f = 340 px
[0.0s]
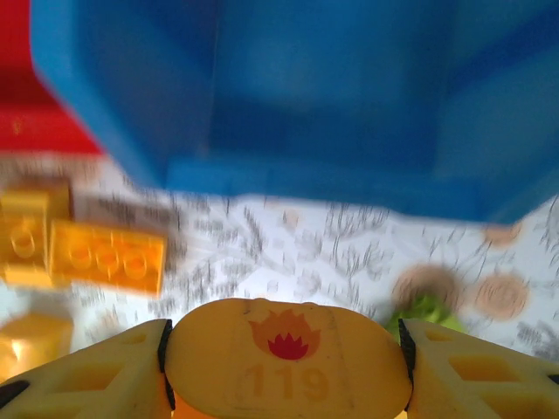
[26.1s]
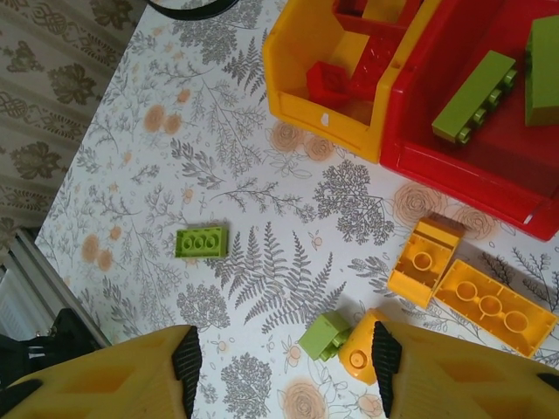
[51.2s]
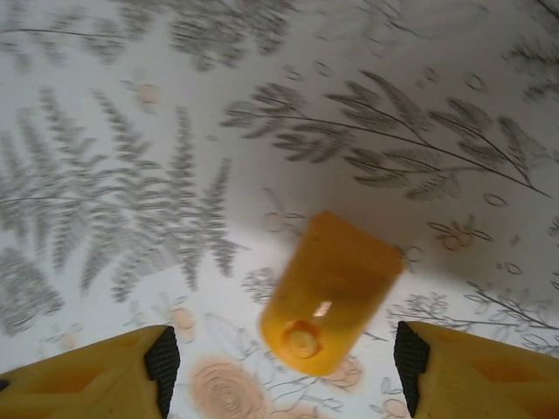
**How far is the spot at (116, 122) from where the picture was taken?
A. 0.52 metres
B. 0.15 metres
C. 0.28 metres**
B

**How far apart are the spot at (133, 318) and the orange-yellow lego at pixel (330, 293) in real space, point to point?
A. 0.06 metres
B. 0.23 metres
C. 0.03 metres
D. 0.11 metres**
D

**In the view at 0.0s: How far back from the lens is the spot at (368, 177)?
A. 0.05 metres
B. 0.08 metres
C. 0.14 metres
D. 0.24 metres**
C

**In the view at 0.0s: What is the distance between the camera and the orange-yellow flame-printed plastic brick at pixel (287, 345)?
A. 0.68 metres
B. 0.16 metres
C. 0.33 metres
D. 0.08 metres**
D

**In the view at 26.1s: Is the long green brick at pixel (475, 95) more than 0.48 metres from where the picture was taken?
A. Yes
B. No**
B

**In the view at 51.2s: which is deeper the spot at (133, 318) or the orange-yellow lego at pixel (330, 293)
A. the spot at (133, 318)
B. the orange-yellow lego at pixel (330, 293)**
A

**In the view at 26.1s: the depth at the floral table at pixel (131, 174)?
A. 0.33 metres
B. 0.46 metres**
B

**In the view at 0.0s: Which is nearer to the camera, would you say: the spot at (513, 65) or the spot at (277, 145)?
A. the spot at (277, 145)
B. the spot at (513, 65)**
B

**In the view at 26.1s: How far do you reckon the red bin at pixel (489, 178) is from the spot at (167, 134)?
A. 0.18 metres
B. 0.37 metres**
B

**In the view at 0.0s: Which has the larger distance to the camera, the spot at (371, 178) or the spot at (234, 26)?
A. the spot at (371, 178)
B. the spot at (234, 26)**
B

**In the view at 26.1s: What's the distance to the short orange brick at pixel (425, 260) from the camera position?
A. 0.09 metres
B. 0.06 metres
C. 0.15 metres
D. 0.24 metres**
D

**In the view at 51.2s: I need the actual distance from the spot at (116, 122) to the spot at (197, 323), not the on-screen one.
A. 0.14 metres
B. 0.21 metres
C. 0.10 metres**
C

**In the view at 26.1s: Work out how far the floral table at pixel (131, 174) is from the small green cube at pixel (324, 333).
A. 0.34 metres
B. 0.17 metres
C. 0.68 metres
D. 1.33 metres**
A

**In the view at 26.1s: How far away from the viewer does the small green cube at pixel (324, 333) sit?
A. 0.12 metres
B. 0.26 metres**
B

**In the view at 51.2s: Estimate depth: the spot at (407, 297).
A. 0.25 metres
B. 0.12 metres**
B

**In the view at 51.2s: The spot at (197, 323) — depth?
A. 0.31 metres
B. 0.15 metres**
B

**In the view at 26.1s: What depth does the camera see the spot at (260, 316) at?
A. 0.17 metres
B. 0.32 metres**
B

